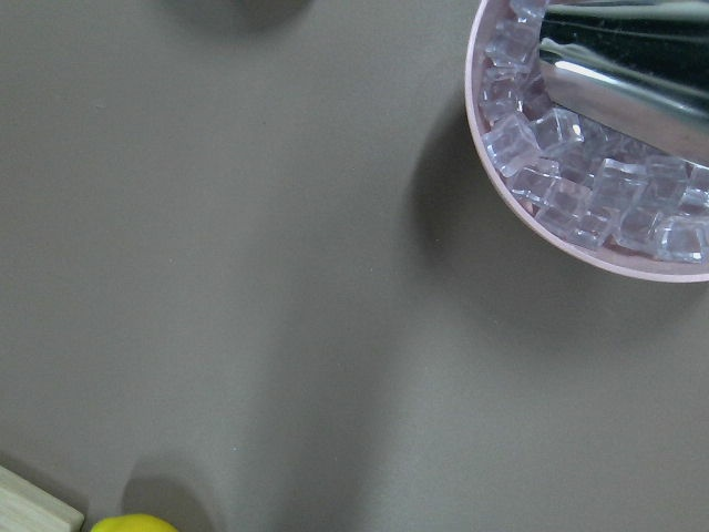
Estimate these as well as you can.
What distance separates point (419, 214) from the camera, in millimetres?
358 mm
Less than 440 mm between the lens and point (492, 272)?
yes
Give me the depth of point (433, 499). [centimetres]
35.3 cm
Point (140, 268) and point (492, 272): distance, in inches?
10.0 in
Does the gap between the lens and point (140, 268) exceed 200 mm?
yes
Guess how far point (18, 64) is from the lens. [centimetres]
39.0 cm
